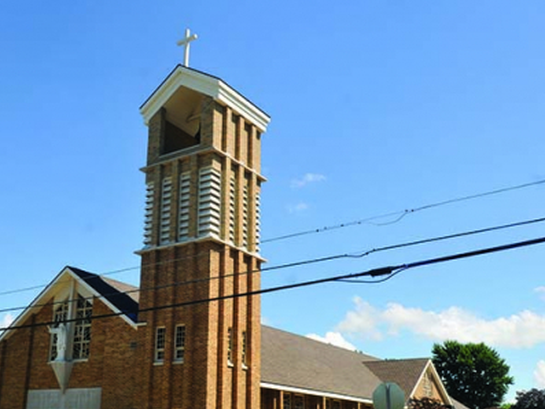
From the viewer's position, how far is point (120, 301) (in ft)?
99.7

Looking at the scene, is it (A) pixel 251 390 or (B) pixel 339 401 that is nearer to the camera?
(A) pixel 251 390

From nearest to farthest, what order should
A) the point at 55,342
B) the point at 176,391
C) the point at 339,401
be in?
the point at 176,391, the point at 55,342, the point at 339,401

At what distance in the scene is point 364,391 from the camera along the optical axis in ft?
136

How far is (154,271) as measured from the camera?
28862 millimetres

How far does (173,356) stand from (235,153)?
9466mm

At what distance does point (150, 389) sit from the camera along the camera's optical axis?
27154 mm

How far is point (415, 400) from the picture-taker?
1585 inches

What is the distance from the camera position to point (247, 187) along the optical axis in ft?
102

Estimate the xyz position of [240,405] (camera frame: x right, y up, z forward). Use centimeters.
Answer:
(-129, -822, 2736)

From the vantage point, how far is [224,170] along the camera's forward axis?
29.3m

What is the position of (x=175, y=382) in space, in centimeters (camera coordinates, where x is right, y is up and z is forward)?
(-391, -714, 2671)

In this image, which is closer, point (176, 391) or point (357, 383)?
point (176, 391)

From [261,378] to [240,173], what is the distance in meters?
9.18

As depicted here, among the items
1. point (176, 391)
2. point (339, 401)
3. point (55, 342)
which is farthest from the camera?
point (339, 401)

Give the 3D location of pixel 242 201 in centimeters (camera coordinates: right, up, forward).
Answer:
(-137, 15, 3037)

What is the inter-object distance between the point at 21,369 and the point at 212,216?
43.0ft

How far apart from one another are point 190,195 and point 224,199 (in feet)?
4.88

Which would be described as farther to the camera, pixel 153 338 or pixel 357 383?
pixel 357 383

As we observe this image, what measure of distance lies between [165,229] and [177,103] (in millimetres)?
6478

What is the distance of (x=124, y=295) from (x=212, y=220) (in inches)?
263

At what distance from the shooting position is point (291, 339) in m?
42.2

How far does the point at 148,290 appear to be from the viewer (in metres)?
28.0
